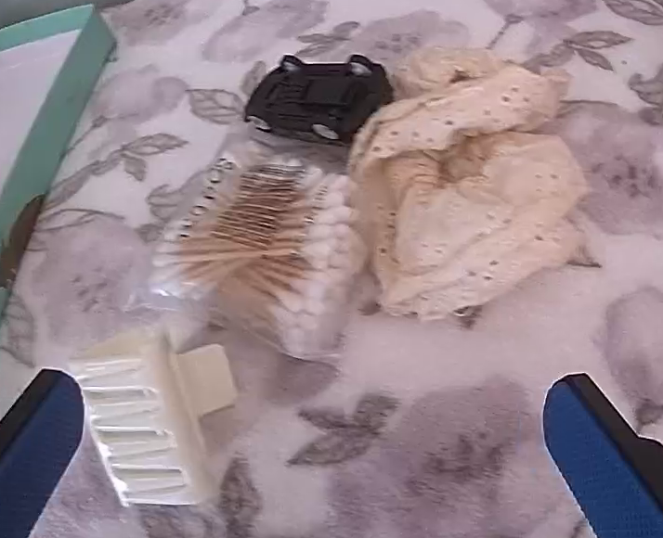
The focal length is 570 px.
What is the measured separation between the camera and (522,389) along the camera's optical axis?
175 millimetres

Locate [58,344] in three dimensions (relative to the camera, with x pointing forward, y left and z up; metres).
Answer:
(0.222, 0.115, -0.034)

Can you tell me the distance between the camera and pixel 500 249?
0.16 metres

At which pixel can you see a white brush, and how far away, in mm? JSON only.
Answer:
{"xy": [149, 418], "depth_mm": 153}

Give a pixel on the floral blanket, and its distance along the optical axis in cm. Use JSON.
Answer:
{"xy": [391, 483], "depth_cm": 16.9}

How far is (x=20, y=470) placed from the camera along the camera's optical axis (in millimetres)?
78

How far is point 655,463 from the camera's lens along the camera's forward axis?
7.7cm

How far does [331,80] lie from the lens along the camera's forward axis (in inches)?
8.68

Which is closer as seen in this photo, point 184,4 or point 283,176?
point 283,176

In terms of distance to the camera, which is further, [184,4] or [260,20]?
[184,4]

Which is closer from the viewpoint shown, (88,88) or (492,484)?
(492,484)

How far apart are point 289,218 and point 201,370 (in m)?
0.06

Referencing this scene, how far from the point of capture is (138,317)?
0.721 feet

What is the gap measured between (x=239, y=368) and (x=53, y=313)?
0.312 feet

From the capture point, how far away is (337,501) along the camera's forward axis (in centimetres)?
17.0

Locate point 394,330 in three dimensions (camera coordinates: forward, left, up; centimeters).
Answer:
(19.5, -2.2, -2.1)

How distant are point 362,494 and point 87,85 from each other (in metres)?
0.27

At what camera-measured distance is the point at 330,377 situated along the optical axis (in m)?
0.19

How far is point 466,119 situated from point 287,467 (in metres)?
0.13
